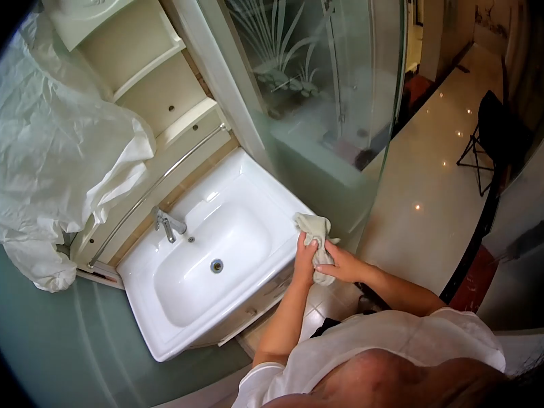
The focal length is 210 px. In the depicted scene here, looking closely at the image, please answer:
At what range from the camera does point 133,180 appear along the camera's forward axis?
503mm

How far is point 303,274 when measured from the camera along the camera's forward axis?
44.5 centimetres

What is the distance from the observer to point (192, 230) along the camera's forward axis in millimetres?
827

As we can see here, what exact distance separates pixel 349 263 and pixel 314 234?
0.343 ft

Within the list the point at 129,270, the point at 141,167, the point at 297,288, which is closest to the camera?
the point at 297,288

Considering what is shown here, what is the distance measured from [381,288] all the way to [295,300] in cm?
19.3

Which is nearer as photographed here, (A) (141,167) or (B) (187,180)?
(A) (141,167)

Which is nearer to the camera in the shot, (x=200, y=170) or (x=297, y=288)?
(x=297, y=288)

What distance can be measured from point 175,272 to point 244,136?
2.105 feet

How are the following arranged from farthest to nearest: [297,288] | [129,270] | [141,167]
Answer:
[129,270] → [141,167] → [297,288]

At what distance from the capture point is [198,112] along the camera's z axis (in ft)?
1.807

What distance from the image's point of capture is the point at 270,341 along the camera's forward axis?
1.233 feet

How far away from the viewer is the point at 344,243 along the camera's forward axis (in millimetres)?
1071

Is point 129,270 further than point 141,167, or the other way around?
point 129,270

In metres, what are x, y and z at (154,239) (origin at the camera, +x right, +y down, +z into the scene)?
(-0.523, 0.155, 0.809)

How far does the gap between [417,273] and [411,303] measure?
67.83 inches

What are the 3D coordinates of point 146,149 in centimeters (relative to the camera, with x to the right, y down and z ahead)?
(-35.2, -15.0, 49.1)

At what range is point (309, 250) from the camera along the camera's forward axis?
457 millimetres

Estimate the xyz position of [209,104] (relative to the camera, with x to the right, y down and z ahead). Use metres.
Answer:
(-0.190, -0.299, 0.557)

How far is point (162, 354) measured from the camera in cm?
53.3

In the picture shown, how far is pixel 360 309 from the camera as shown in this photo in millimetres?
1153

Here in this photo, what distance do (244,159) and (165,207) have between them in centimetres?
37.9

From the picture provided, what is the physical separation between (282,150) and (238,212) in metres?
0.320
